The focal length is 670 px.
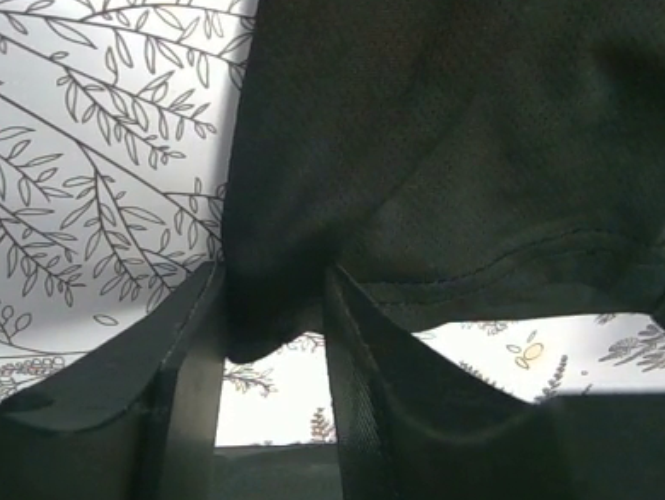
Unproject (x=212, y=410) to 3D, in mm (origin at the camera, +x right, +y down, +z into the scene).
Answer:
(-23, 30, 127)

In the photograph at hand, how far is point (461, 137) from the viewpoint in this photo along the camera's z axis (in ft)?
0.48

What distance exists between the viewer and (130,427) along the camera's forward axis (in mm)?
62

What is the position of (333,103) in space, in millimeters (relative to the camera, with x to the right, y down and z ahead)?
(0, -29, 129)

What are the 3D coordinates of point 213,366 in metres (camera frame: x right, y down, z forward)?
(-0.022, 0.021, 0.125)

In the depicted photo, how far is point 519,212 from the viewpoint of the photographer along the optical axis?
6.50 inches

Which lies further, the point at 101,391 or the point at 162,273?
the point at 162,273

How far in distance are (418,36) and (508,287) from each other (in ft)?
0.26

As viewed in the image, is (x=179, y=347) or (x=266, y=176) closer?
(x=179, y=347)

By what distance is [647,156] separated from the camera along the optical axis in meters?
0.16

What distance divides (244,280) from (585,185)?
84 millimetres

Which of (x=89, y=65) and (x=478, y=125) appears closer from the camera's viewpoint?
(x=89, y=65)

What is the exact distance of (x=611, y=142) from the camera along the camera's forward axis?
15.6cm

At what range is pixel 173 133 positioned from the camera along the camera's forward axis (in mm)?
125

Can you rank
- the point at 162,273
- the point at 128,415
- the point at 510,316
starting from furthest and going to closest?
the point at 510,316
the point at 162,273
the point at 128,415

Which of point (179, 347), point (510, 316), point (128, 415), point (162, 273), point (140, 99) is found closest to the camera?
point (128, 415)

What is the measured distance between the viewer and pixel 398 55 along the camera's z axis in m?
0.13

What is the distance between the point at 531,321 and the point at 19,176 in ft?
0.51

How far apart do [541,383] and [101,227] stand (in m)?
0.17

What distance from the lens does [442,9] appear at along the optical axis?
126mm

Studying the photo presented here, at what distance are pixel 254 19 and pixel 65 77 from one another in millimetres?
35

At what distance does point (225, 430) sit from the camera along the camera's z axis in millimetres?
186

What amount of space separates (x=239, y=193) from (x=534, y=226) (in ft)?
0.25
